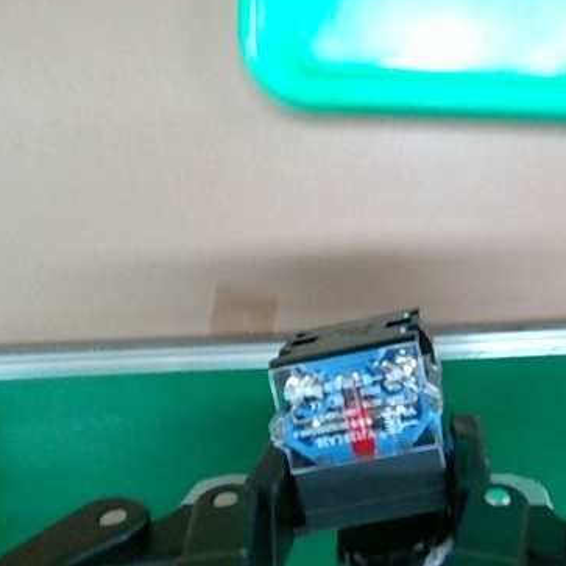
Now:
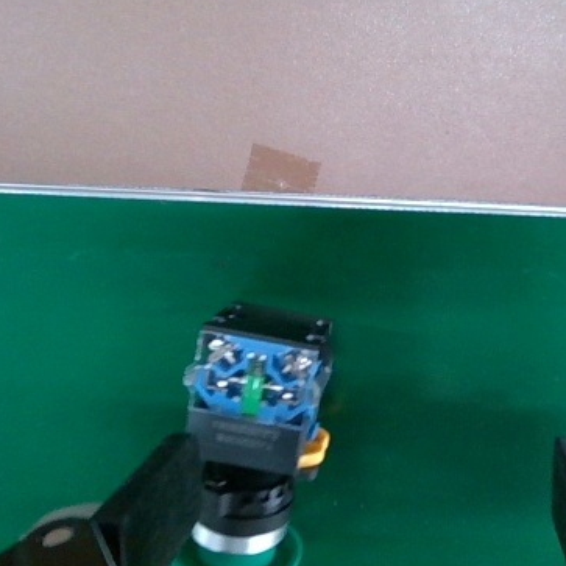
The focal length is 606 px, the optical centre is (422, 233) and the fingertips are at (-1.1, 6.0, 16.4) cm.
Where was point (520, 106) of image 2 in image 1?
[447, 237]
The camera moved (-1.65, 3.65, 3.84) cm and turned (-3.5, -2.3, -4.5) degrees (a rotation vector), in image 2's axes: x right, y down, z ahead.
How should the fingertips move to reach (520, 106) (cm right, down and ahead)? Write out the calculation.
Match in image 1: (447, 237)
Lens distortion: small
With the camera's turn undone = (447, 237) rotated by (3.5, 2.3, 4.5) degrees = (473, 203)
Disparity in y = 203 − 106 = 97 px
Pixels from centre = 203 − 233 = -30 px
Depth = (focal length × move down − pixels from centre × move ahead) / disparity = (606 × 3.65 − (-30) × 3.84) / 97 = (2211.9 − (-115.2)) / 97 = 2327.1 / 97 = 24.0 cm
Right of the camera = (x − centre x) × depth / focal length = (520 − 422) × 24.0 / 606 = 3.9 cm
Down from the camera = (y − centre y) × depth / focal length = (106 − 233) × 24.0 / 606 = -5.0 cm
Offset = (right, down, depth) − fingertips = (3.9, -5.0, 24.0) − (-1.1, 6.0, 16.4) = (5.0, -11.0, 7.6) cm
Is that point where the fingertips would close? no
